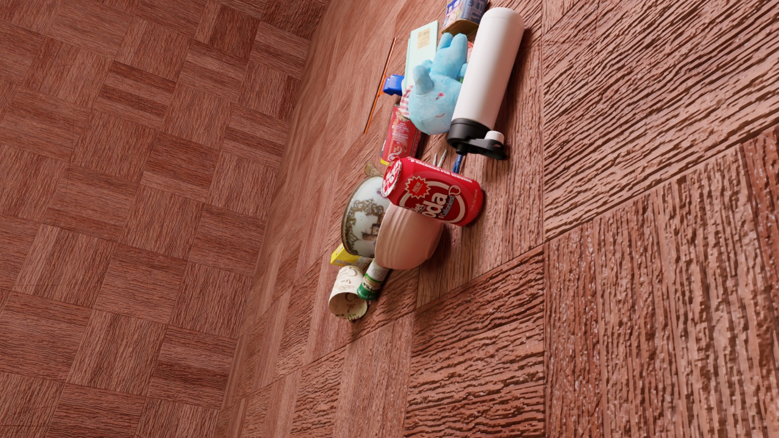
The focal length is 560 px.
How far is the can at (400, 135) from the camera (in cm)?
114.2
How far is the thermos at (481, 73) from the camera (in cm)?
84.4
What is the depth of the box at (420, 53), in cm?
115.7
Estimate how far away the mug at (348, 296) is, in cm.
120.6
